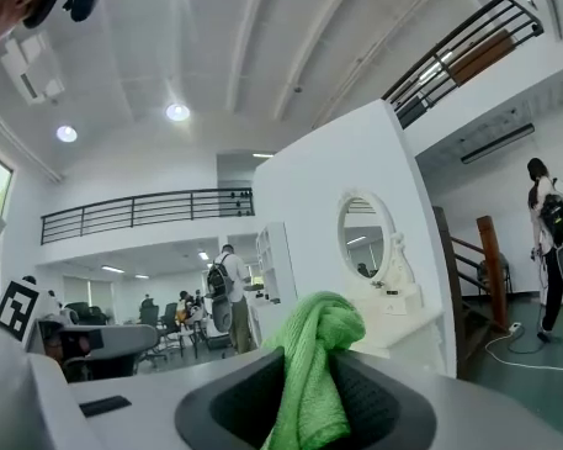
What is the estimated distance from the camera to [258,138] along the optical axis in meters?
5.864

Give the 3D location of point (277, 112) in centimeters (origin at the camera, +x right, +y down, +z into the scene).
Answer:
(-19.8, -365.4, 576.2)

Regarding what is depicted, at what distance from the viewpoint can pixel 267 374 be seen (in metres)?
0.073

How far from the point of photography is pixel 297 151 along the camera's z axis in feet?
7.313

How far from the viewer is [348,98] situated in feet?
16.813

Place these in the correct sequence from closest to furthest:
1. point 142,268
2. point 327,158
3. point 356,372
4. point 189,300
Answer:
point 356,372, point 327,158, point 189,300, point 142,268

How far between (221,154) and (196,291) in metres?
3.918

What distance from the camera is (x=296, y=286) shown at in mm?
2488

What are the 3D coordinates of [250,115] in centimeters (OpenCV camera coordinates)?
(-107.0, -360.1, 584.6)

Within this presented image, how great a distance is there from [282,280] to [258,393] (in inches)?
100.16

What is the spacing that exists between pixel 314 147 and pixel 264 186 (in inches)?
77.79

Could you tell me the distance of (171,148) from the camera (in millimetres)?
4974

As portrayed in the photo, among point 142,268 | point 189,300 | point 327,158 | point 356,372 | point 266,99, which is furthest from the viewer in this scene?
point 266,99

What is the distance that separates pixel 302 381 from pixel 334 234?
1.508 metres

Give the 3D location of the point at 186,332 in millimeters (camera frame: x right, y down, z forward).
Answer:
(-2029, 2116, 3298)

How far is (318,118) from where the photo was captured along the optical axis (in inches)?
238.08

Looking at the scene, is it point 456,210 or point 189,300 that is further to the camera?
point 189,300

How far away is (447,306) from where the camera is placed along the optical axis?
0.643 metres

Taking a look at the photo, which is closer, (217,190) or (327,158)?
(327,158)

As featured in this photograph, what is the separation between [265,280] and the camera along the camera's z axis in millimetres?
3052

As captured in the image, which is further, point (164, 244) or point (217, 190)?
point (217, 190)

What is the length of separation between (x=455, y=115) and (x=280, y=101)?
4.981 meters

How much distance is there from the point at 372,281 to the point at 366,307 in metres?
0.228
